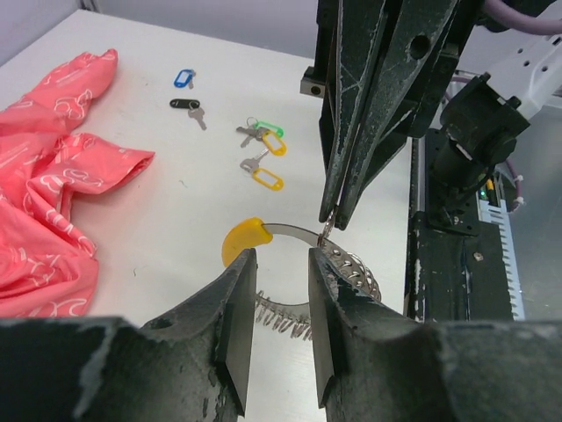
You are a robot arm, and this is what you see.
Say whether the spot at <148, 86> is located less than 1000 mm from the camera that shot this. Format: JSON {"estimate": true}
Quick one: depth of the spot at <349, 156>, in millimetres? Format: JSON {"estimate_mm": 147}
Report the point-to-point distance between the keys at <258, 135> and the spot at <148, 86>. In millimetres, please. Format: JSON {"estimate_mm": 219}
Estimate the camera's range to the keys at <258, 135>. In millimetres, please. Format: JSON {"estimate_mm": 526}
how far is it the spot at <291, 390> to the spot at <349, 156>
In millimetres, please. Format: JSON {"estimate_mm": 269}
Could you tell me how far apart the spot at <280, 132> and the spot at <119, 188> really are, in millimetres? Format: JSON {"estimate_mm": 246}
